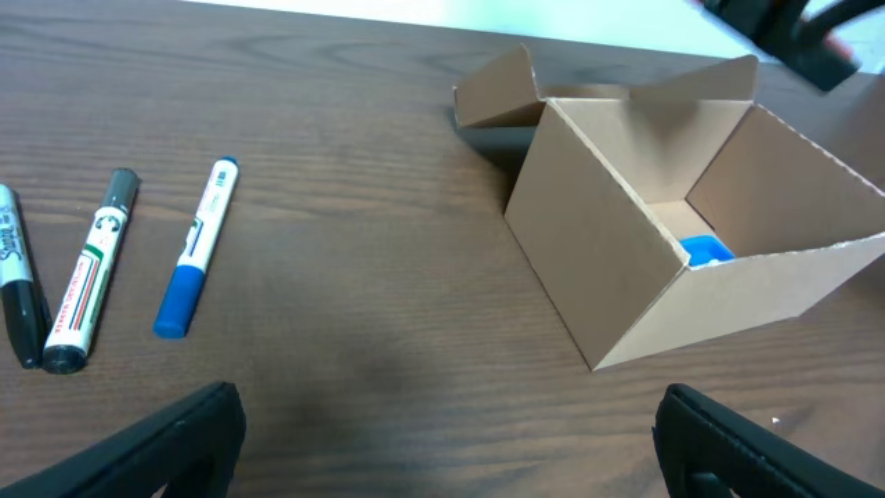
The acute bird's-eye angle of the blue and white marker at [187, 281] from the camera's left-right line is 85°.
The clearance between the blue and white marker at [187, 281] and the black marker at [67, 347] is 2.4 centimeters.
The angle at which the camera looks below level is 46°.
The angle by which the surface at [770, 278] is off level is 88°.
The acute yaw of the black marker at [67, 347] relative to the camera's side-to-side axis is 77°.
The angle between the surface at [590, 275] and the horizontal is 89°.
